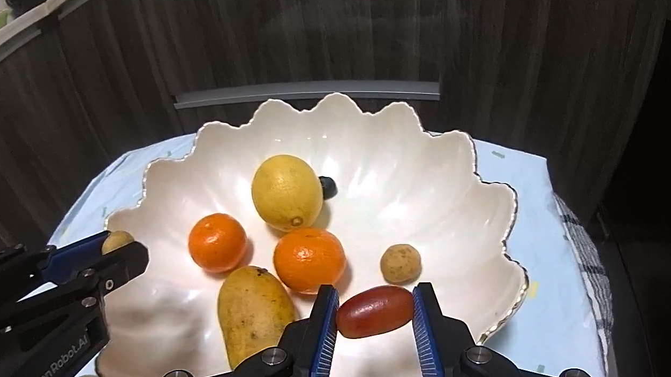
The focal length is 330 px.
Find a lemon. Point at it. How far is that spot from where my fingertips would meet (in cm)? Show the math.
Where the fingertips would meet: pixel (376, 297), depth ~ 12.9 cm
Lemon: pixel (286, 191), depth ~ 22.2 cm
Ahead = object depth - fingertip depth = 22.2 - 12.9 = 9.3 cm
Right of the fingertips ~ -6.2 cm
Down from the fingertips ~ -4.7 cm
Distance = sqrt(ahead**2 + right**2 + down**2) = sqrt(9.3**2 + (-6.2)**2 + (-4.7)**2) = 12.1 cm
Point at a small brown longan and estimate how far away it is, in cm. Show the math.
Pixel: (399, 264)
Opposite edges: (379, 264), (422, 264)
Apparent size = 422 - 379 = 43 px
Actual size ~ 2.7 cm
Distance = focal length * actual size / apparent size = 330 * 2.7 / 43 = 20.7 cm
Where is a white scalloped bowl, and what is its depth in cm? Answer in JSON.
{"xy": [423, 186], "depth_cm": 24.8}
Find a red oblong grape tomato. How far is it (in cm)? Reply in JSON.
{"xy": [375, 311], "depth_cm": 11.0}
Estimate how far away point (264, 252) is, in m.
0.246
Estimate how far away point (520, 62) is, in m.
0.496
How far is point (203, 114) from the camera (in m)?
0.655
